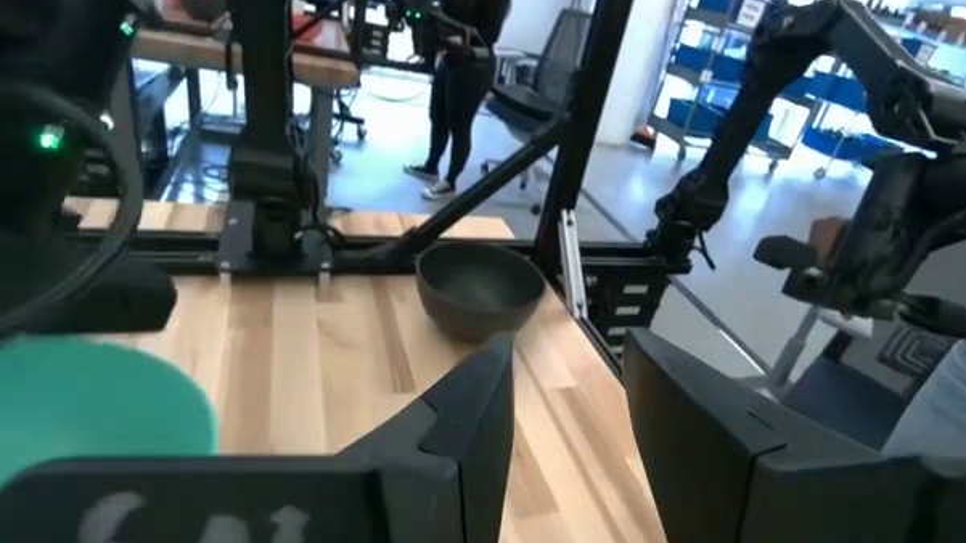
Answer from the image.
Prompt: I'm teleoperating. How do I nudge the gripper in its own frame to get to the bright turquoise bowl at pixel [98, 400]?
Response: 20.5 cm to the left / 8.6 cm down / 10.4 cm forward

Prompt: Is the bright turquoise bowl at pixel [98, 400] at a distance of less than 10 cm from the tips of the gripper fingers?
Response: no

